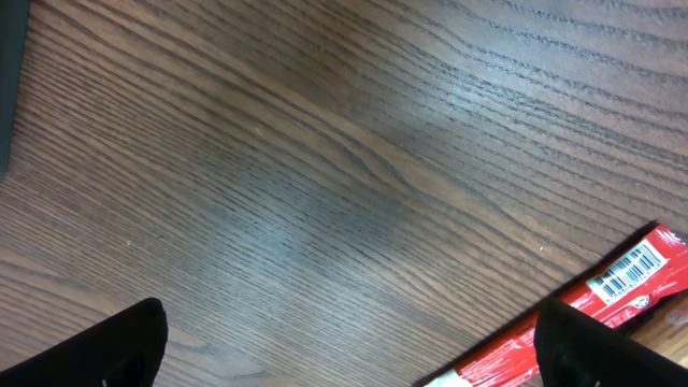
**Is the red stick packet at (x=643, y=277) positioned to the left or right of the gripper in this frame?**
right

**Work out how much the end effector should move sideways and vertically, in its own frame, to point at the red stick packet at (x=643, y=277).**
right: 0.142 m, down: 0.035 m

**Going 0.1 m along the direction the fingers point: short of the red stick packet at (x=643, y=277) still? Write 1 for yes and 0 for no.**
0

